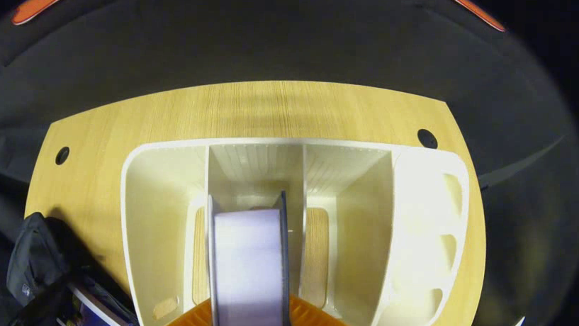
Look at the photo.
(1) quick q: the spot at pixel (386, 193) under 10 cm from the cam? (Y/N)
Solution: N
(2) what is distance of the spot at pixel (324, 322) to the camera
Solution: 9.0 cm
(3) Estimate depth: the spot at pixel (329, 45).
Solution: 31.0 cm
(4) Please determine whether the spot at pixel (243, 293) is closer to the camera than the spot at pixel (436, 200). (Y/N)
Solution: Y
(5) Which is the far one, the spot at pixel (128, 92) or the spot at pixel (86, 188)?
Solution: the spot at pixel (128, 92)
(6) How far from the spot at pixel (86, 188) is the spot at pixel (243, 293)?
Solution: 44.3 cm
